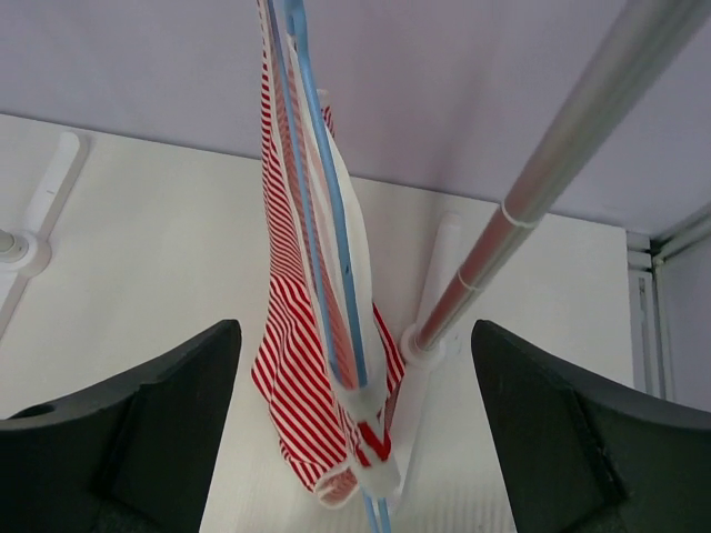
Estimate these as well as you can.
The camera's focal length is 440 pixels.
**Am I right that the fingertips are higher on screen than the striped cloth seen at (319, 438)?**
Yes.

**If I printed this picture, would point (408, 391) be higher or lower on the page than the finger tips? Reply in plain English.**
In the picture, point (408, 391) appears lower than the finger tips.

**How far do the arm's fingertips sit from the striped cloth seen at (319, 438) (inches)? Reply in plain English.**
Close to 13.7 in.

